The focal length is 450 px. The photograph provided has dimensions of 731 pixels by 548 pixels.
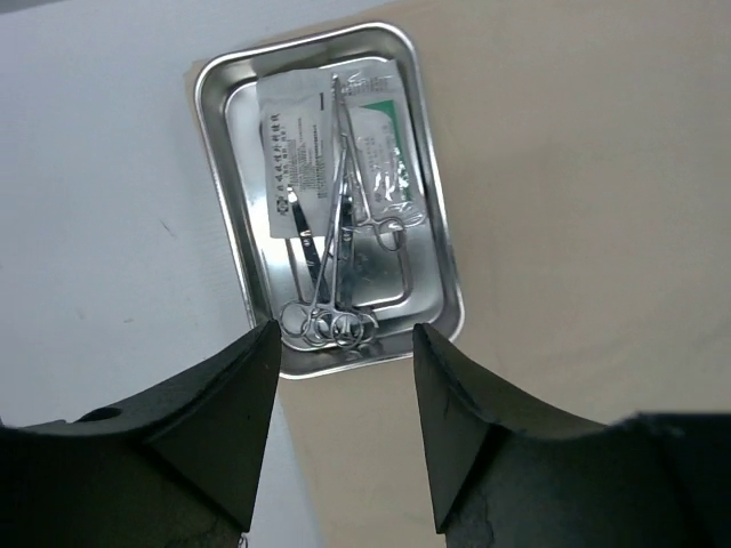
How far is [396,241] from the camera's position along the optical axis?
1.207ft

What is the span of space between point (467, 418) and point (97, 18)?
1.378 feet

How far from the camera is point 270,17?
13.71 inches

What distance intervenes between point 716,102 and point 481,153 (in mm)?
190

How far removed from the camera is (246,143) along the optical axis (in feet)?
1.170

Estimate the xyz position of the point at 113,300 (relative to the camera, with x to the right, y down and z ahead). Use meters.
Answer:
(-0.212, 0.019, 0.378)

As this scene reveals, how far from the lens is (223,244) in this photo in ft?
1.221

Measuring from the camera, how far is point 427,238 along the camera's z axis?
0.367 meters

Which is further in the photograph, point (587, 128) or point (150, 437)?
point (587, 128)

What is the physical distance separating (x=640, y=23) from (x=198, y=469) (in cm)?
42.9

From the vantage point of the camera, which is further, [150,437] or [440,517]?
[440,517]

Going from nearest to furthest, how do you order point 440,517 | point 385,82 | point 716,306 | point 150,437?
1. point 150,437
2. point 440,517
3. point 385,82
4. point 716,306

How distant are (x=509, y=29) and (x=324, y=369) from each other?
0.985 ft

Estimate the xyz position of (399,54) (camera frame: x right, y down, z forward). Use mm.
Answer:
(27, -165, 328)

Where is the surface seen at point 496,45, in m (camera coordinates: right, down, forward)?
(0.104, -0.182, 0.347)

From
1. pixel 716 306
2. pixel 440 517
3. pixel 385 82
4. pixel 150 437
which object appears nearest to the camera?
pixel 150 437

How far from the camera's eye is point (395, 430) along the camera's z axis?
0.390 meters

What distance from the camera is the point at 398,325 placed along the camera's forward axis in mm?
379

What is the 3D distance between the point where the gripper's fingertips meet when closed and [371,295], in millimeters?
227

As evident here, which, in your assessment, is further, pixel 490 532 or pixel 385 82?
pixel 385 82

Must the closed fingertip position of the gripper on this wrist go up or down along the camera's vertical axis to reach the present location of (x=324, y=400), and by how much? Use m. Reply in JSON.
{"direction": "down", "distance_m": 0.087}

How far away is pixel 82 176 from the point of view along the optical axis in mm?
364

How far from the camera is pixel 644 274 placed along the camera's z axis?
371mm

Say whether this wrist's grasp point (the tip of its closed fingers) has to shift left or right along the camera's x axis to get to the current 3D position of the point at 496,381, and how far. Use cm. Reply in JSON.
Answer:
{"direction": "right", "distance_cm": 3.3}

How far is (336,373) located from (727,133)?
37.2 centimetres

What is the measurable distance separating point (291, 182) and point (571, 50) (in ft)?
0.794

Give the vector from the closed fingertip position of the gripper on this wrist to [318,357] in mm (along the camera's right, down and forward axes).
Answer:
(-32, 48, 222)
